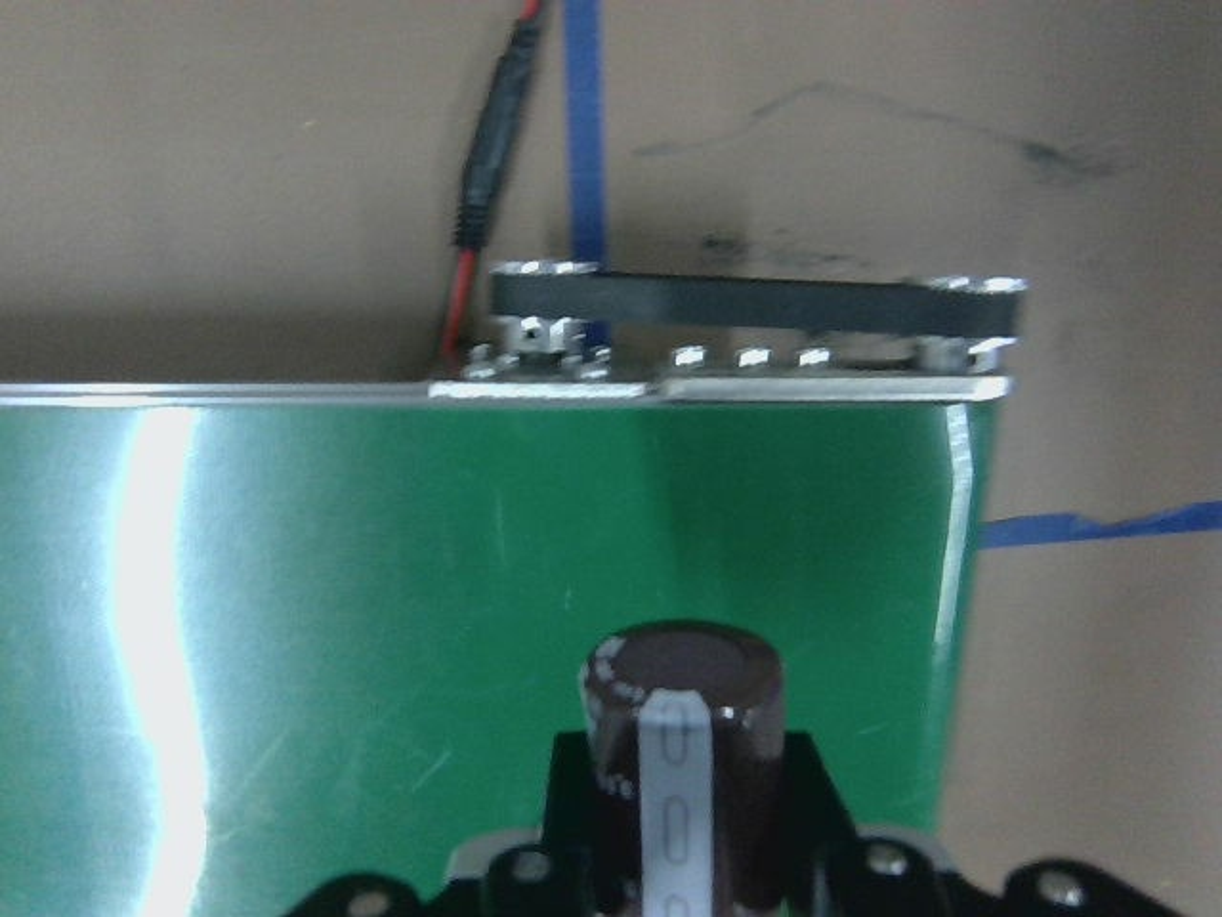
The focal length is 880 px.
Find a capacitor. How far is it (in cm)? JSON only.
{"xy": [684, 753], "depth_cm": 12.8}
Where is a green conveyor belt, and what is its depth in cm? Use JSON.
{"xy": [476, 574], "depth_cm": 23.6}
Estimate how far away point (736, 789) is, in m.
0.130
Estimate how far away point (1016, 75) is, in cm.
28.7
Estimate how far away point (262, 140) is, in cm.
27.0
